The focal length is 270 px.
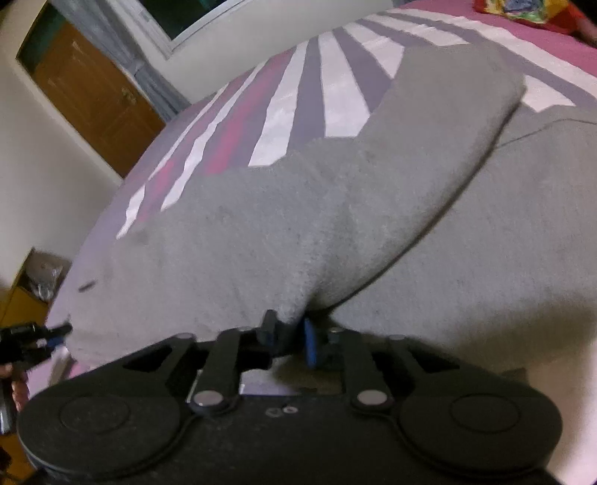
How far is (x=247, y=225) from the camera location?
0.213m

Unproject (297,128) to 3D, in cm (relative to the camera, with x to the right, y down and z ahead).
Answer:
(1.2, -17.0, 35.5)

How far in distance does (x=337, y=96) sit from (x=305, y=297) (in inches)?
13.92

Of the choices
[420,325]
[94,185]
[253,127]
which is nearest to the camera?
[420,325]

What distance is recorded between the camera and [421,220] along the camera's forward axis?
0.465 feet

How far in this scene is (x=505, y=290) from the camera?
0.102 m

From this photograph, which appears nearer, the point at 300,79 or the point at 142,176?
the point at 300,79

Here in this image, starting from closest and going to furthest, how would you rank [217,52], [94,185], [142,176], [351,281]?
1. [351,281]
2. [142,176]
3. [217,52]
4. [94,185]

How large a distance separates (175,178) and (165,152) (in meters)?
0.323

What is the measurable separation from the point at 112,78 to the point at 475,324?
7.312 ft

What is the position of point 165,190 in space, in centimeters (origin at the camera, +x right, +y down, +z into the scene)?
(-24.3, -11.9, 49.3)

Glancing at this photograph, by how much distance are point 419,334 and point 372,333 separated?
0.077 feet

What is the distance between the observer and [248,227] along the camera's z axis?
0.691 feet

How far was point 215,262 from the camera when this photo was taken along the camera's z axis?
0.206 m

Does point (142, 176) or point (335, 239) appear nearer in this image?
point (335, 239)

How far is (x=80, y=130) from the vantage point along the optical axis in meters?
1.602

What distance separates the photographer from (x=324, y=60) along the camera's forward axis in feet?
1.799

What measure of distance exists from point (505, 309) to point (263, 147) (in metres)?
0.348

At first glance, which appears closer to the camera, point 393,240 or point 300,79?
point 393,240

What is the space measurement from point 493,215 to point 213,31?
1.902m

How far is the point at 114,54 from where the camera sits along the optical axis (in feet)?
3.782

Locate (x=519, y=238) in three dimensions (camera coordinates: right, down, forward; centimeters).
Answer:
(12.6, -0.7, 11.1)

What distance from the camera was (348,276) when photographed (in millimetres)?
141
